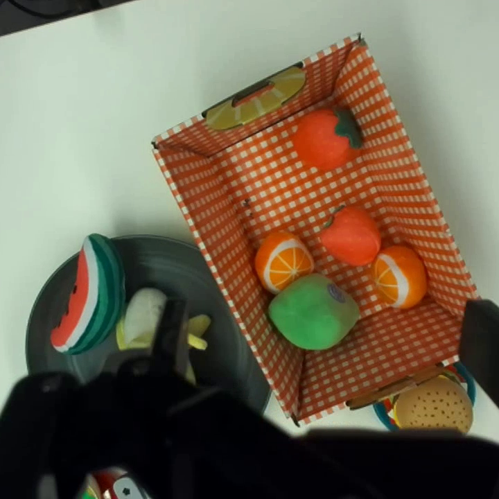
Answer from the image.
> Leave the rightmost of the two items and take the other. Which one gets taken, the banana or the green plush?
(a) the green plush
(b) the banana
(b) the banana
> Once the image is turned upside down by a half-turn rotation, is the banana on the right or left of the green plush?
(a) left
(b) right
(b) right
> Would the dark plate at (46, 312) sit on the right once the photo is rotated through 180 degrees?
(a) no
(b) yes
(b) yes
